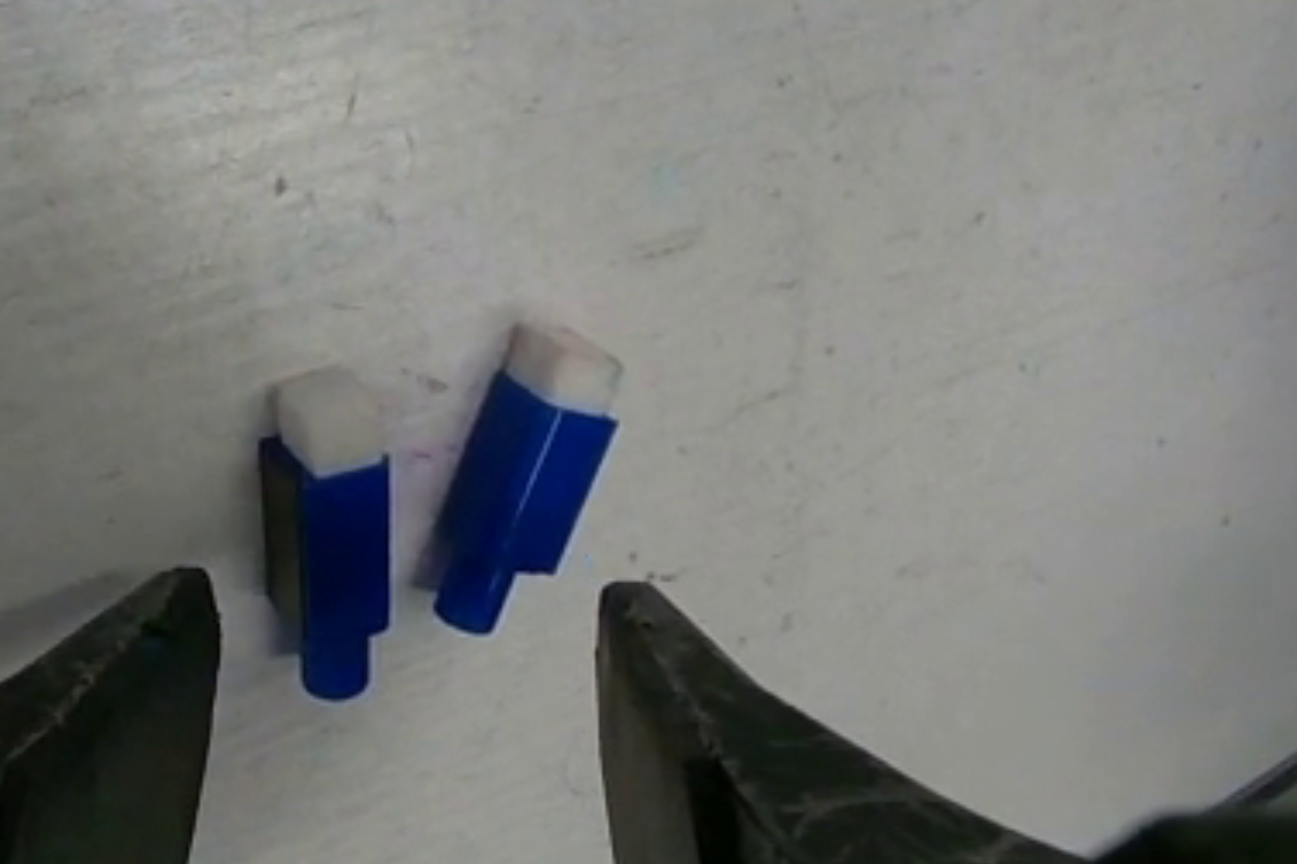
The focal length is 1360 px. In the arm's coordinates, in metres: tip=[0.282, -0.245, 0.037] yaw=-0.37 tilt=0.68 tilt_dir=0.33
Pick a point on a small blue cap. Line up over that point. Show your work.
Small blue cap: at (524, 480)
Where the gripper would land: (350, 560)
Error right in the picture: about 0.024 m
Error up in the picture: about 0.004 m
Picture right, in the arm's axes = (cos(yaw), sin(yaw)) = (cos(-0.37), sin(-0.37)) = (0.932, -0.362)
Picture up, in the arm's axes = (-sin(yaw), cos(yaw)) = (0.362, 0.932)
Move = error right * picture right + error up * picture up = 0.024 * (0.932, -0.362) + 0.004 * (0.362, 0.932) = (0.024, -0.005) m
Target = tip + move = (0.282, -0.245) + (0.024, -0.005) = (0.306, -0.250) m
Distance to move = sqrt(0.024^2 + (-0.005)^2) = 0.025 m
Lined up before the move (within 0.02 m)? 0.025 >= 0.02, so no
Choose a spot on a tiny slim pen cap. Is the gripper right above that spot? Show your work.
Tiny slim pen cap: at (325, 469)
Where the gripper would land: (350, 560)
Error right in the picture: about -0.003 m
Error up in the picture: about 0.013 m
Picture right, in the arm's axes = (cos(yaw), sin(yaw)) = (cos(-0.37), sin(-0.37)) = (0.932, -0.362)
Picture up, in the arm's axes = (-sin(yaw), cos(yaw)) = (0.362, 0.932)
Move = error right * picture right + error up * picture up = -0.003 * (0.932, -0.362) + 0.013 * (0.362, 0.932) = (0.002, 0.013) m
Target = tip + move = (0.282, -0.245) + (0.002, 0.013) = (0.284, -0.232) m
Distance to move = sqrt(0.002^2 + 0.013^2) = 0.013 m
Lined up (within 0.02 m)? 0.013 < 0.02, so yes
